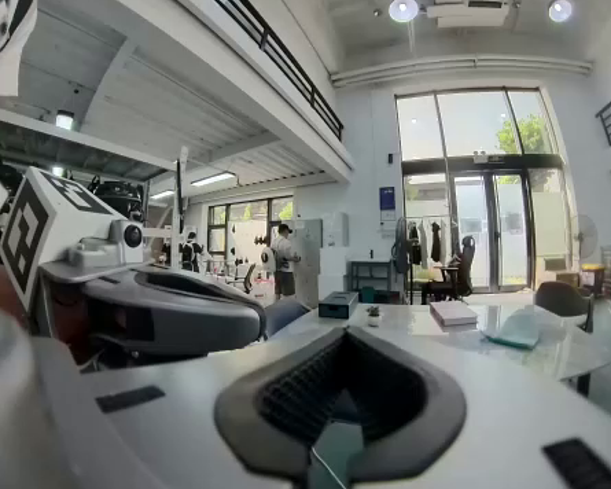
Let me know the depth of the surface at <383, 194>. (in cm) 364.6 centimeters.
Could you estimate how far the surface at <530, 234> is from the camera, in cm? 243.6 centimeters.
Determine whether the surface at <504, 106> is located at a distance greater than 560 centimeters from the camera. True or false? False.
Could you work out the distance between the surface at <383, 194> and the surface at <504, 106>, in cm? 338.9 centimeters.
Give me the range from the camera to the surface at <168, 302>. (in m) 0.099 meters.
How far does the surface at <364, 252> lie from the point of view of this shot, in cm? 382.3 centimeters.
